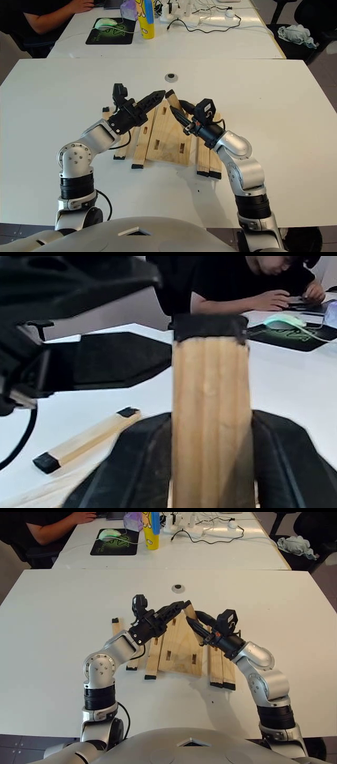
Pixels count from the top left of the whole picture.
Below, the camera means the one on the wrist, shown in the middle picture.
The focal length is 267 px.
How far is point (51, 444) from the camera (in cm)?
32.9
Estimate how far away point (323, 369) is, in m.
0.513
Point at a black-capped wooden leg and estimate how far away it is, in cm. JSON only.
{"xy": [214, 478], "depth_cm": 8.5}
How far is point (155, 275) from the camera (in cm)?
9.6
